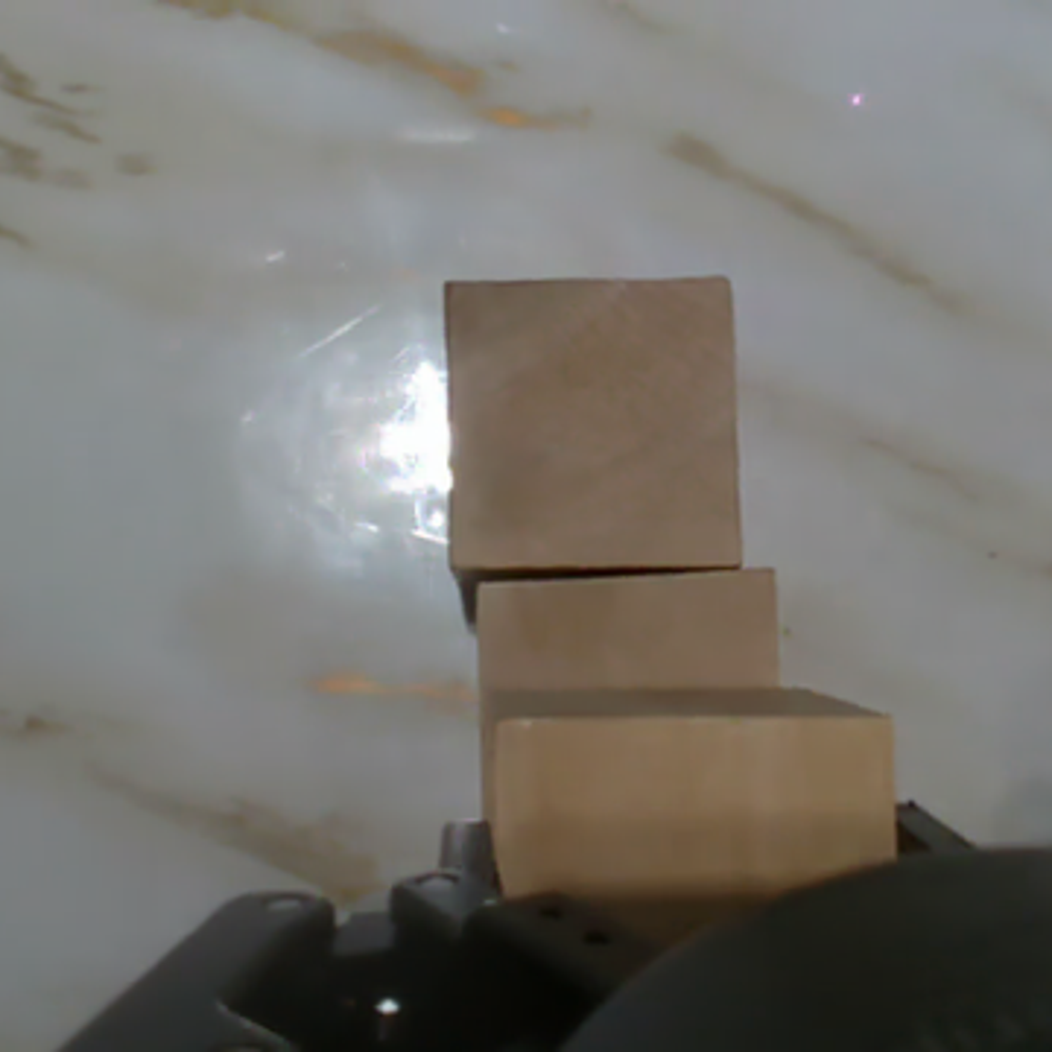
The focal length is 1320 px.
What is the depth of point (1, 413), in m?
0.32
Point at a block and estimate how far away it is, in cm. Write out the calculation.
Pixel: (591, 363)
Edge pixels: (587, 282), (596, 569)
Apparent span = √((596 − 587)² + (569 − 282)²) = 287 px
True span ≈ 5.7 cm
Depth = focal length × true span / apparent span = 1320 × 5.7 / 287 = 26.2 cm
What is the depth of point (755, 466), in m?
0.32
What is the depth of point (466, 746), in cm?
31.4
